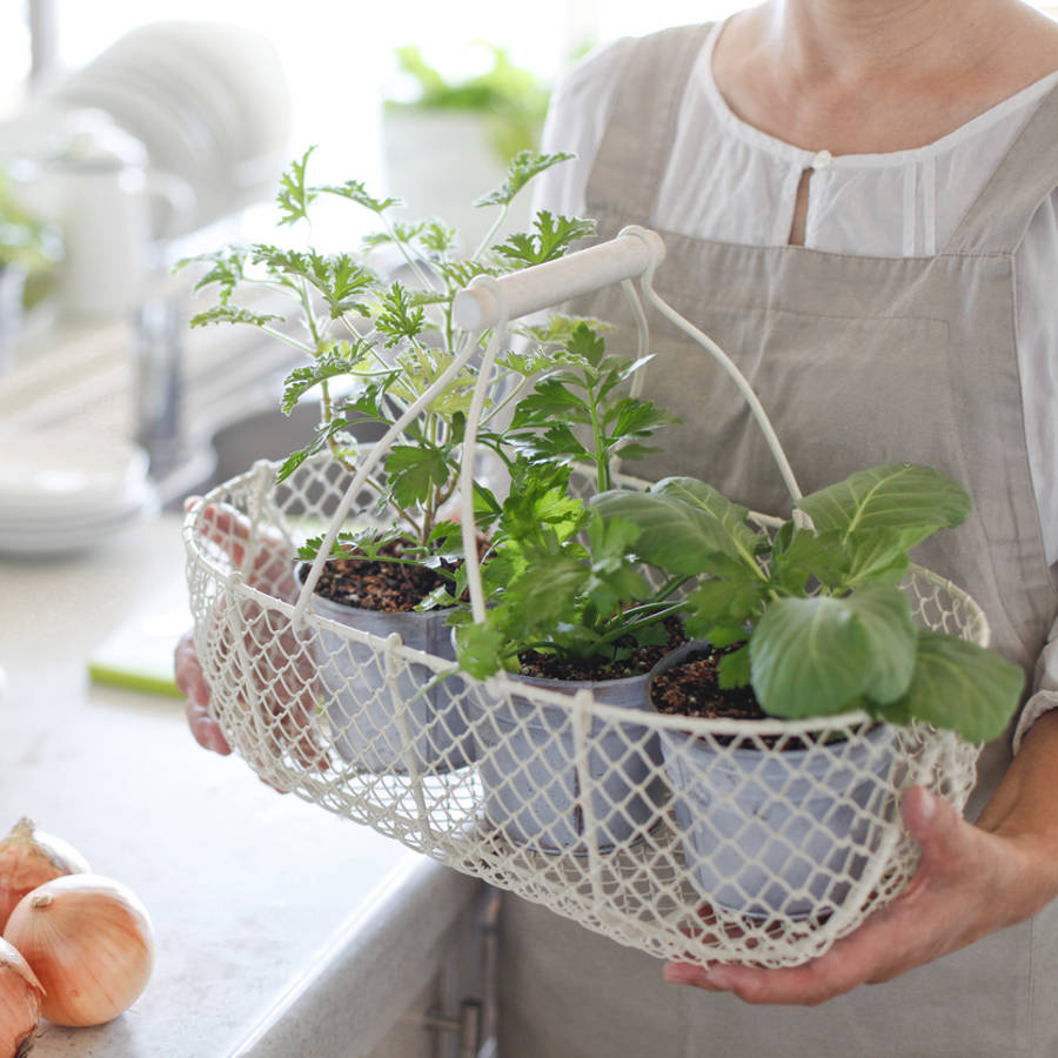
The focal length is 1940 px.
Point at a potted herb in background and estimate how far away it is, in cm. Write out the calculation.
Location: (421, 466)
Edge pixels: (388, 198), (393, 767)
Apparent size = sqrt((393 - 388)**2 + (767 - 198)**2) = 569 px
Physical size ~ 28.9 cm
Distance = focal length * physical size / apparent size = 1940 * 28.9 / 569 = 98.5 cm
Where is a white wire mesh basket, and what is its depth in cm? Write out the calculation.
Location: (554, 755)
Edge pixels: (195, 620), (906, 878)
Apparent size = sqrt((906 - 195)**2 + (878 - 620)**2) = 756 px
Physical size ~ 35.9 cm
Distance = focal length * physical size / apparent size = 1940 * 35.9 / 756 = 92.1 cm
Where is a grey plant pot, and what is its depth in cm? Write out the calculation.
Location: (776, 816)
Edge pixels: (670, 785), (877, 842)
Apparent size = sqrt((877 - 670)**2 + (842 - 785)**2) = 215 px
Physical size ~ 9.5 cm
Distance = focal length * physical size / apparent size = 1940 * 9.5 / 215 = 85.7 cm
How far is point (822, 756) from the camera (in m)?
0.842
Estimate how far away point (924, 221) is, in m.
1.102
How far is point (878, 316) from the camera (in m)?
1.105
